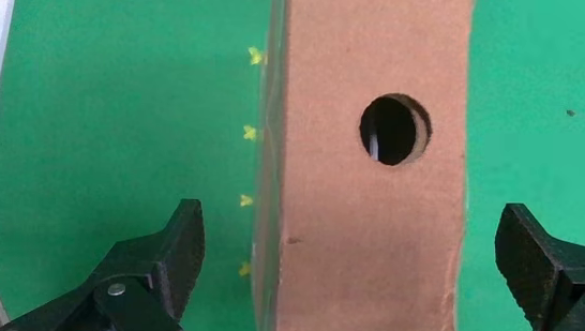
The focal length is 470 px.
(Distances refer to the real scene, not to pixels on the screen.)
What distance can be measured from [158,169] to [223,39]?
116mm

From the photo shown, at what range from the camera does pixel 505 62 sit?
0.41 meters

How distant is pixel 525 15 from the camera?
0.41 metres

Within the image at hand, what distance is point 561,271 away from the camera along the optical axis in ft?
0.36

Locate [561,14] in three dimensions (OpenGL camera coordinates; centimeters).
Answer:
(24.1, 13.6, -40.7)

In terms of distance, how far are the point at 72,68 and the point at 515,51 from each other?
14.59 inches

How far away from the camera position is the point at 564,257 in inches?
4.46

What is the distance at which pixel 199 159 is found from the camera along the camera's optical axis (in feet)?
1.23

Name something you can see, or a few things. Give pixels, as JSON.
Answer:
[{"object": "cardboard box", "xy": [372, 56]}]

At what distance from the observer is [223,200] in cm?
37.3

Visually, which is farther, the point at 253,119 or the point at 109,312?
the point at 253,119

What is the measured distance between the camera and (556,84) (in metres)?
0.40

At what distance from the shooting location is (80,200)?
1.213 ft

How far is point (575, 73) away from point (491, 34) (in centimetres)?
8.5

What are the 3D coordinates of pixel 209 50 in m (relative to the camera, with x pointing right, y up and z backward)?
(-0.065, 0.091, -0.382)

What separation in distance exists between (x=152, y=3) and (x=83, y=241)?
194 millimetres

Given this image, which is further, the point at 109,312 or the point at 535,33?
the point at 535,33
